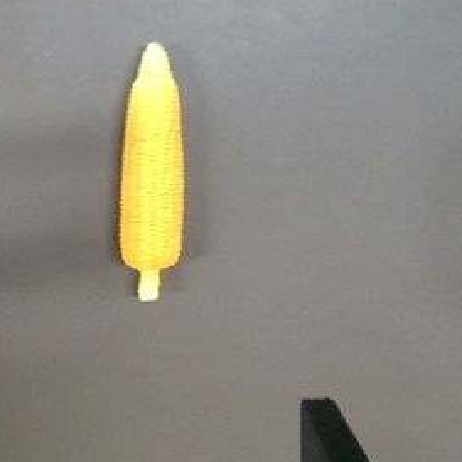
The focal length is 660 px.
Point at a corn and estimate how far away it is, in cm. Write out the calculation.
Pixel: (152, 171)
Edges: (147, 301), (159, 45)
Size in the image = √((159 - 147)² + (301 - 45)²) = 256 px
Real size ≈ 21.2 cm
Depth = focal length × real size / size in the image = 660 × 21.2 / 256 = 54.7 cm
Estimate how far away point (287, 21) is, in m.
0.528
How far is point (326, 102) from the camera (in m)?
0.540
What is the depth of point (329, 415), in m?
0.135
